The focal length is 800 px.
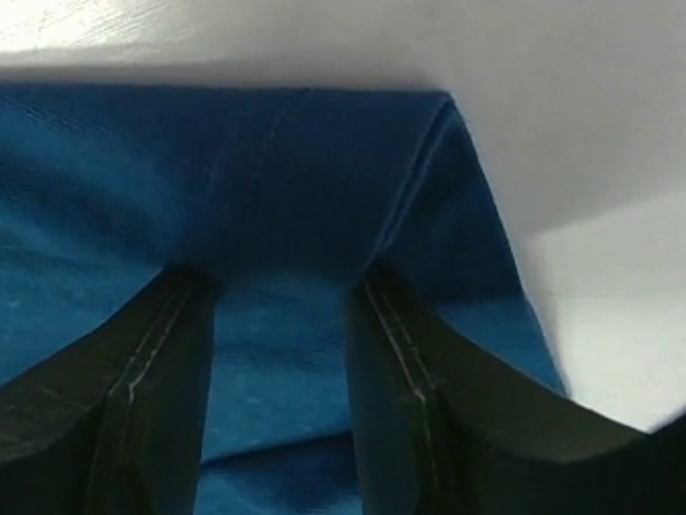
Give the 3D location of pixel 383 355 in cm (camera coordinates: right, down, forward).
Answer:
(0.5, 1.2, 10.3)

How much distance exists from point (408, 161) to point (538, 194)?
0.084ft

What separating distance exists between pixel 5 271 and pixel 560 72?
10.1cm

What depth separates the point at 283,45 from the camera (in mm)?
112

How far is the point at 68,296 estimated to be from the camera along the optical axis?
0.492ft

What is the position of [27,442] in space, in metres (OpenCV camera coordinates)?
(-0.027, 0.016, 0.068)

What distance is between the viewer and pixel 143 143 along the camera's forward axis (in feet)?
0.397

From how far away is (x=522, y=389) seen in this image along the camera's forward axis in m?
0.088

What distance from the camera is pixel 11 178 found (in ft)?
0.407

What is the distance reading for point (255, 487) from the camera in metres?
0.197

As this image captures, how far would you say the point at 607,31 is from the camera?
112 millimetres

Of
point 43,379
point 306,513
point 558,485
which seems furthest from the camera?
point 306,513

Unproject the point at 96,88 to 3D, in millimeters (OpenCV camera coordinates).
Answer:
(-37, -25, 115)

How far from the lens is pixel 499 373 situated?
0.306 feet

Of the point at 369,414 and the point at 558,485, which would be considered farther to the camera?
the point at 369,414

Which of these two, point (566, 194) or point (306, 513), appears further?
point (306, 513)

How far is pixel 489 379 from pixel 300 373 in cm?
8.2

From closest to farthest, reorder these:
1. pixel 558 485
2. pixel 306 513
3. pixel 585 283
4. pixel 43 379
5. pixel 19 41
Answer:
pixel 558 485, pixel 43 379, pixel 19 41, pixel 585 283, pixel 306 513

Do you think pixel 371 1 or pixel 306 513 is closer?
pixel 371 1

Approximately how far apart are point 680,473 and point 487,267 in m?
0.109

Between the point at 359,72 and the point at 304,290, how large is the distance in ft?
0.151

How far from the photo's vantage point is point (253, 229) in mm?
136
